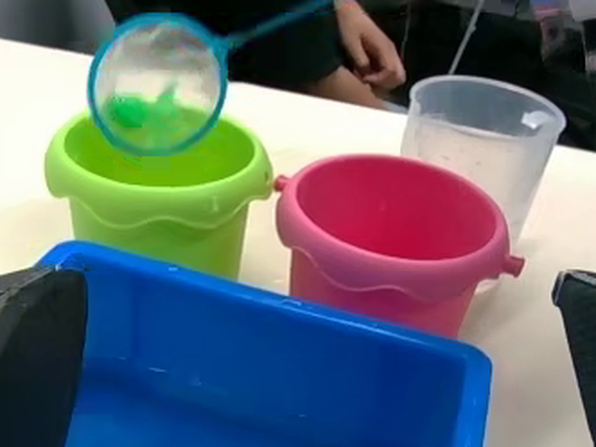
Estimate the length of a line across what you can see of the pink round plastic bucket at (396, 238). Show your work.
Physical span ≈ 12.2 cm
Edges: (277, 207), (520, 272)
Span in the image = √((520 - 277)² + (272 - 207)²) = 252 px
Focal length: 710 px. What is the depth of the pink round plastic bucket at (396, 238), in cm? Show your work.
Distance = focal length · physical span / span in the image = 710 · 12.2 / 252 = 34.4 cm
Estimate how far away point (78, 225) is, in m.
0.340
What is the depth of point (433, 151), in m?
0.366
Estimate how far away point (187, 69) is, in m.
0.337
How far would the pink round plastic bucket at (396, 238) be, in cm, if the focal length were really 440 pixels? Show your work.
Distance = focal length · physical span / span in the image = 440 · 12.2 / 252 = 21.3 cm
